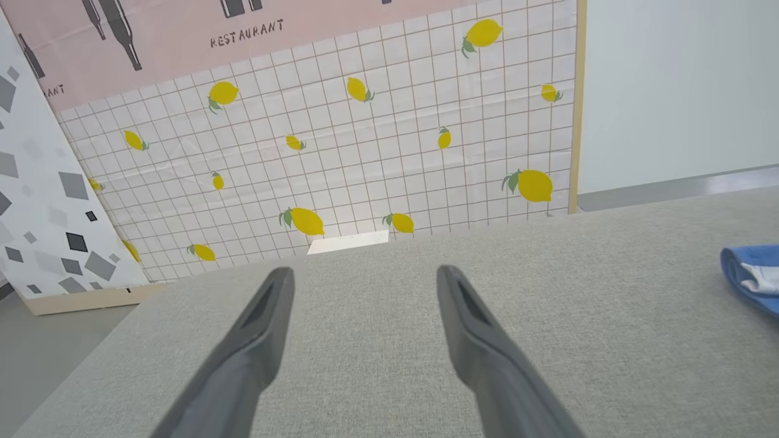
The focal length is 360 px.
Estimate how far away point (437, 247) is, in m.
0.408
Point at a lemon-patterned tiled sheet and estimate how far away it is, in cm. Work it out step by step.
Pixel: (389, 127)
Edges: (93, 179), (573, 100)
Apparent size = √((573 - 93)² + (179 - 100)²) = 486 px
True size ≈ 123.3 cm
Distance = focal length · true size / apparent size = 360 · 123.3 / 486 = 91.3 cm
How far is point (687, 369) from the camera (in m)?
0.206
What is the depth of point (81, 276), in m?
1.204
